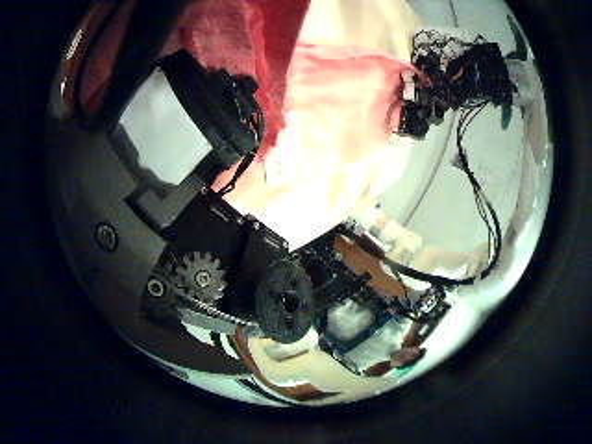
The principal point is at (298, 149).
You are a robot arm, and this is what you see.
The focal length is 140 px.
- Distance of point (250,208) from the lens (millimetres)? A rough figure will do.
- 231 millimetres
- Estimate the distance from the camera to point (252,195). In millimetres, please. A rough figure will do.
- 222 millimetres
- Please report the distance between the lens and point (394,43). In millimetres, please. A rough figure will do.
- 258 millimetres
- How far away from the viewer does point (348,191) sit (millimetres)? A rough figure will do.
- 383 millimetres
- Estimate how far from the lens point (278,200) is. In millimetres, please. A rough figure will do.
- 257 millimetres
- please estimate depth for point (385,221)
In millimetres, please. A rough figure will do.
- 431 millimetres
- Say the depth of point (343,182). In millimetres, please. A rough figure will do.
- 347 millimetres
